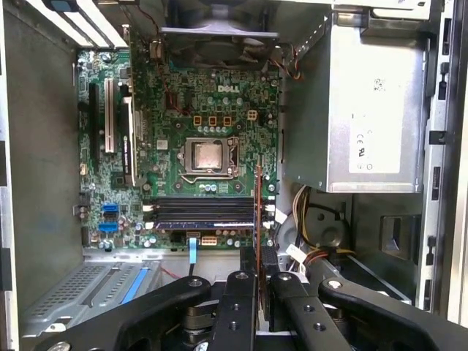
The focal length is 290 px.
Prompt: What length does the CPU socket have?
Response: 0.073 m

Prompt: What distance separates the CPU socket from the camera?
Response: 0.360 m

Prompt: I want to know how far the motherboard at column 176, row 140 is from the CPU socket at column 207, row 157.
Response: 0.044 m

